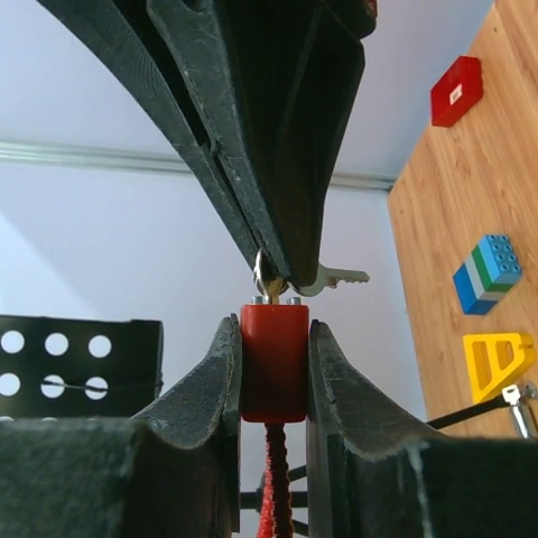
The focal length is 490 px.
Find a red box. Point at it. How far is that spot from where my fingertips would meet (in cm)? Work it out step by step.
Where the fingertips would meet: at (281, 330), depth ≈ 14.9 cm
Red box: at (456, 94), depth ≈ 72.2 cm
Ahead = object depth − fingertip depth = 72.2 − 14.9 = 57.3 cm
Right of the fingertips ≈ 25.7 cm
Down from the fingertips ≈ -28.5 cm
Distance = √(ahead² + right² + down²) = √(57.3² + 25.7² + (-28.5)²) = 69.0 cm
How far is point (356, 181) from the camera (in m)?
1.063
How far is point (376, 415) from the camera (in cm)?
8.2
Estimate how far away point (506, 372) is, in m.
0.586
